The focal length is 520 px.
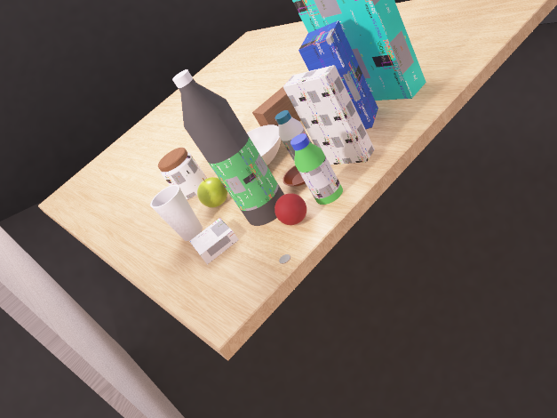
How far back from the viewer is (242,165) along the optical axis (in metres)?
0.923

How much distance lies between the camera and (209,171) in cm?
130.1

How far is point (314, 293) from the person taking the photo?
1853 mm

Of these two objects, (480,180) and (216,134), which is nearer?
(216,134)

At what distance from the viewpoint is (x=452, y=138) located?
2.166m

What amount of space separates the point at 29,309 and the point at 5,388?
212.0cm

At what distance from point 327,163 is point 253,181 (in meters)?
0.135

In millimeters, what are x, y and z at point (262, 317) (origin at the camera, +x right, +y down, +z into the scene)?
(-25, 171, 827)

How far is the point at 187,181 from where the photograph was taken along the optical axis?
120.1 centimetres

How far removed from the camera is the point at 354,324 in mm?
1663

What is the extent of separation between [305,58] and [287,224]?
32.7 cm

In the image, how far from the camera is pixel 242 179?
0.934 metres

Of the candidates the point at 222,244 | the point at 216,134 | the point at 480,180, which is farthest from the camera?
the point at 480,180

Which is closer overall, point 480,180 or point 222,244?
point 222,244

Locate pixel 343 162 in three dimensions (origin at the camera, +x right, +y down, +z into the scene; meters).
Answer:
(0.123, -0.089, 1.018)

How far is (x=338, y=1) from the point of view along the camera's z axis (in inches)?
40.34

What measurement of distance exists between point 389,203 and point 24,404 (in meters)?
1.750

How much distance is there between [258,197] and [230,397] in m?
0.951

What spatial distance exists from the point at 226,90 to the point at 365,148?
2.819ft

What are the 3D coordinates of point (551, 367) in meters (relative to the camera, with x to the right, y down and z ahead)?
(0.638, 0.372, 1.283)

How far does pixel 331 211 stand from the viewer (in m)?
0.922

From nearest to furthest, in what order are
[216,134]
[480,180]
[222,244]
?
[216,134] < [222,244] < [480,180]
